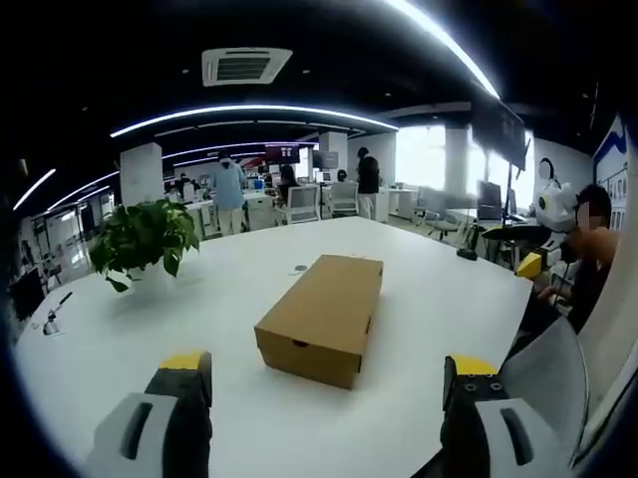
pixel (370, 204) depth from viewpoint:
353.4 centimeters
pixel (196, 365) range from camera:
7.9 centimeters
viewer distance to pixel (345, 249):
82.9 centimeters
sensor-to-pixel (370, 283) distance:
39.8 centimeters
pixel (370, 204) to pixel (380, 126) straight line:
296.2 centimeters
